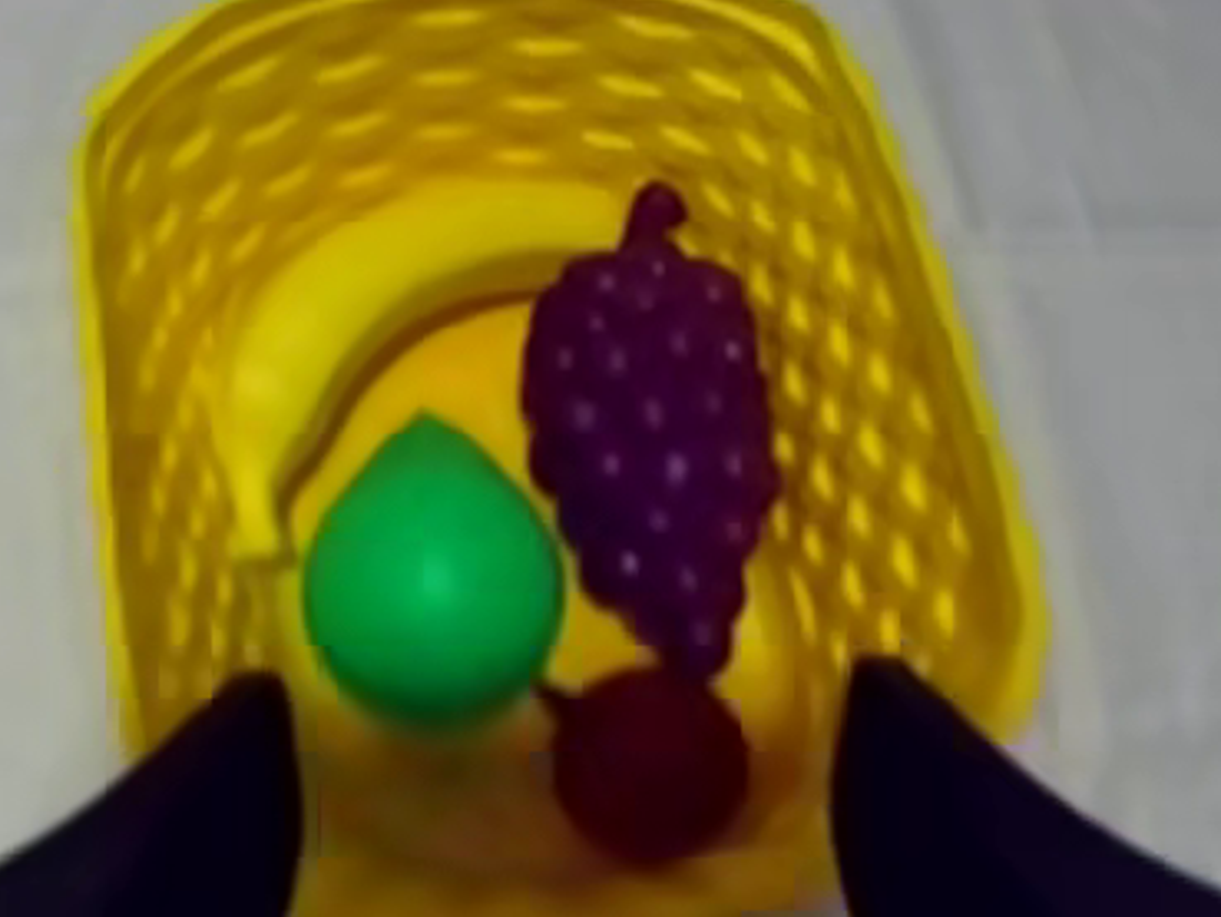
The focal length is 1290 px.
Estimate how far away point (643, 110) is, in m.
0.34
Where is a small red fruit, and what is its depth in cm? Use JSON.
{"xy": [653, 759], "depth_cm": 27.4}
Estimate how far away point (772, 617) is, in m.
0.33
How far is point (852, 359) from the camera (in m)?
0.31
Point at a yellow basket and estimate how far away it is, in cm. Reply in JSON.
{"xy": [147, 395], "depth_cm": 25.2}
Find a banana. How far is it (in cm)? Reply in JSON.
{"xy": [339, 349], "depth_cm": 31.4}
